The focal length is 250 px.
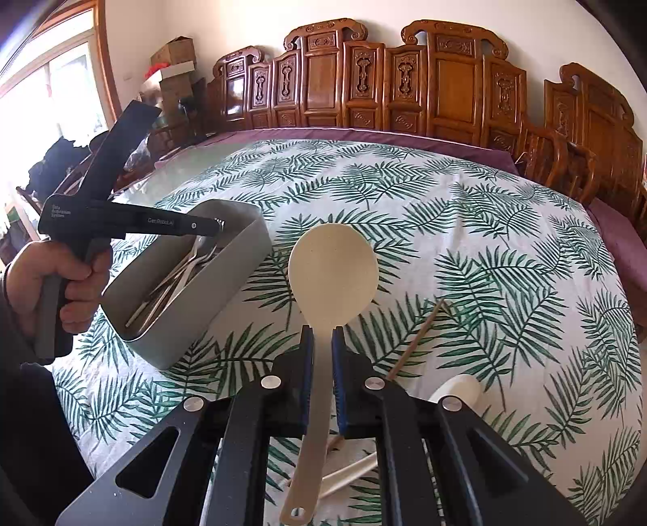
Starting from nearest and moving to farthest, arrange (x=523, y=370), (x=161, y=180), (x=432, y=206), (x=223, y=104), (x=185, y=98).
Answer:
(x=523, y=370) → (x=432, y=206) → (x=161, y=180) → (x=185, y=98) → (x=223, y=104)

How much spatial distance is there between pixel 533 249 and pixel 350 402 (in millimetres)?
346

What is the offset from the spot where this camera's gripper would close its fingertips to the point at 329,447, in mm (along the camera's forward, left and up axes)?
(15, -4, -86)

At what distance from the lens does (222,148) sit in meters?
0.736

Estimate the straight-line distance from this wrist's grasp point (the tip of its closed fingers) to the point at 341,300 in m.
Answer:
0.026

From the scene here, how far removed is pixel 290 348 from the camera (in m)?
0.207

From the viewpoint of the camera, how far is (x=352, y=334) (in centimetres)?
21.0

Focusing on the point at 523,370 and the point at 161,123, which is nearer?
the point at 523,370

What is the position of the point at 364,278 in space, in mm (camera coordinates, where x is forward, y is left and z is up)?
(145, -25, -3)

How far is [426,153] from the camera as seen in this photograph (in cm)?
49.4

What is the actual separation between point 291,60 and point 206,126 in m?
0.923

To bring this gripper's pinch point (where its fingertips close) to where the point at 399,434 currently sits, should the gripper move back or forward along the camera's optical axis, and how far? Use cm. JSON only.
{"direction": "back", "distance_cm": 7.5}

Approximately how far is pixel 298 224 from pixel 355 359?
0.262 m

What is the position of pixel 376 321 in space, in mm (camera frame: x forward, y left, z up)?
(215, -48, -43)

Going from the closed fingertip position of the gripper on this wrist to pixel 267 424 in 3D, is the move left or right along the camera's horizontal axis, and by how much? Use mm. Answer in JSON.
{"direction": "left", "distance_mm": 18}

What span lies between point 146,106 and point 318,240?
16.5cm

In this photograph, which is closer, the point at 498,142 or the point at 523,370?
the point at 523,370

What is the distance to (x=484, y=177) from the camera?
40.5 cm

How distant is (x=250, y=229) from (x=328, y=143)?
46.4cm

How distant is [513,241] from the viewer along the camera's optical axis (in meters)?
0.268

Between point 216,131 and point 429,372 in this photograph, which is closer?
point 429,372

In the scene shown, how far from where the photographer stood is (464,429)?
0.052m

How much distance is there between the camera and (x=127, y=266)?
0.756 ft

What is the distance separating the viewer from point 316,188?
406mm

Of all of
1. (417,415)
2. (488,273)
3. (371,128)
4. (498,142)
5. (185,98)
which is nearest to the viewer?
(417,415)

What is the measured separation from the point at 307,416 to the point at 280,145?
709 mm

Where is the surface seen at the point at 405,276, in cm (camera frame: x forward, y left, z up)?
(24.9, -8.7, -0.3)
